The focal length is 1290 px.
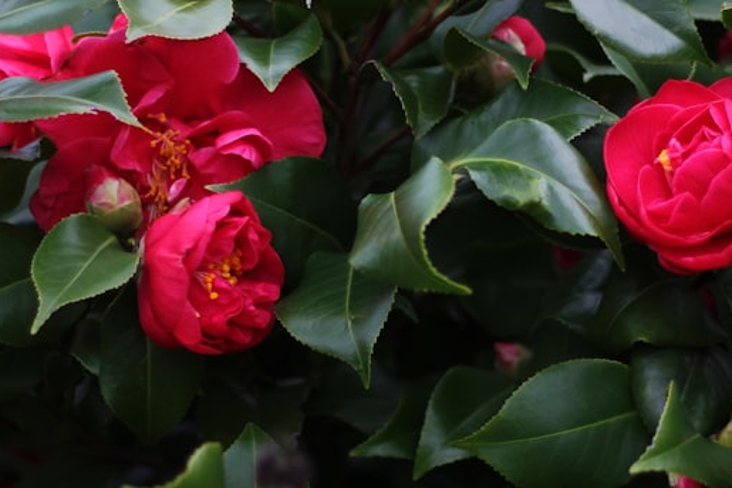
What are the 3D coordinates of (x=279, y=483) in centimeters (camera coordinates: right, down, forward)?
(-3, 9, 48)

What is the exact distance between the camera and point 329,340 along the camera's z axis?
686 mm

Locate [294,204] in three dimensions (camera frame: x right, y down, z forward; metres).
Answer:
(-0.04, -0.02, 0.74)

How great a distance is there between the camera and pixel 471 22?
771mm

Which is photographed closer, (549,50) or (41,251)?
(41,251)

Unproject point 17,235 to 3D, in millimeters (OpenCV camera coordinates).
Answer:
(-199, -5, 751)

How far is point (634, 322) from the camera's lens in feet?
2.35

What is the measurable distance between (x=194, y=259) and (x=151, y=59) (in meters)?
0.13

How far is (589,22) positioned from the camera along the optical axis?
2.37 ft

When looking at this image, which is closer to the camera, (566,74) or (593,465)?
(593,465)

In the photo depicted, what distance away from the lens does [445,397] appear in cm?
75

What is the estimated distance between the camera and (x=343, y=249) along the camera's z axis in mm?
762

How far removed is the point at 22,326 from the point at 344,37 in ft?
0.85

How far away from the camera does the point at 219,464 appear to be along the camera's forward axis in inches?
24.7

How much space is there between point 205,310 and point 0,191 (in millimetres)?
164

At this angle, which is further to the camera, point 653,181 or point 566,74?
point 566,74

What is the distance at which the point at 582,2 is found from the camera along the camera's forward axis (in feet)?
2.39

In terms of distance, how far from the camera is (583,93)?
811 mm

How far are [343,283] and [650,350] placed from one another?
0.58 ft

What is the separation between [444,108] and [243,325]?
0.17m

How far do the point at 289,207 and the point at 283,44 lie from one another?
0.09 metres
